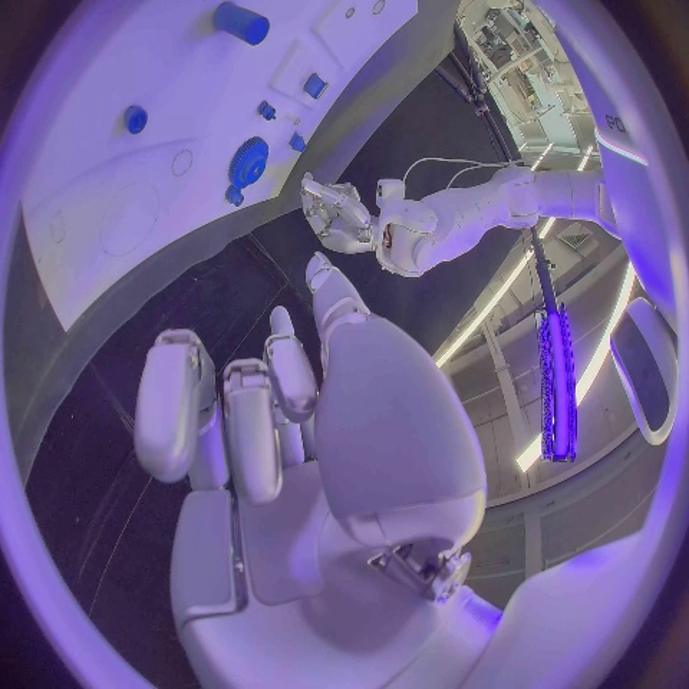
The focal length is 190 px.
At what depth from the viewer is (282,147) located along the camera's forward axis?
24.2 cm

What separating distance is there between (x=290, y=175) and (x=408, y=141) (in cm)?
54.2

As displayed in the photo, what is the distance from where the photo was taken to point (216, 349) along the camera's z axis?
0.73 meters

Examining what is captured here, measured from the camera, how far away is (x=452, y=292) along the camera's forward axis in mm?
1142

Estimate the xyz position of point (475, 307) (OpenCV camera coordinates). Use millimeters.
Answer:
(1986, -417, 2355)

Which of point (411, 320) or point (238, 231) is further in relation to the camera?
point (411, 320)

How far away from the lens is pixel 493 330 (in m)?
2.33

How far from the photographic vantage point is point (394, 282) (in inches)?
43.65

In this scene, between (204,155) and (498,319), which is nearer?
(204,155)

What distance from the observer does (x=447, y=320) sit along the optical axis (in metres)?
1.23

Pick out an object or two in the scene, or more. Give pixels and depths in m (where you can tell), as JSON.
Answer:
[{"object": "gear", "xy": [247, 158], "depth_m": 0.180}, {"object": "cylinder", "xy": [240, 22]}, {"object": "board", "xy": [129, 216]}]

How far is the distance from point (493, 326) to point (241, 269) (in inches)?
131.39

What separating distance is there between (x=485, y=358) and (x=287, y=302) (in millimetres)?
2814

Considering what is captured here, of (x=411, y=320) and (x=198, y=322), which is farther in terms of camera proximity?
(x=411, y=320)

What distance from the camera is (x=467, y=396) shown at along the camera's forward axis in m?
2.48

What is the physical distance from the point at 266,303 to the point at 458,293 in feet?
3.95

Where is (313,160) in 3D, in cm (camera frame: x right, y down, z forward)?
(-5.6, -34.7, 37.6)

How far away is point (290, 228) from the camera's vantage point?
940 mm
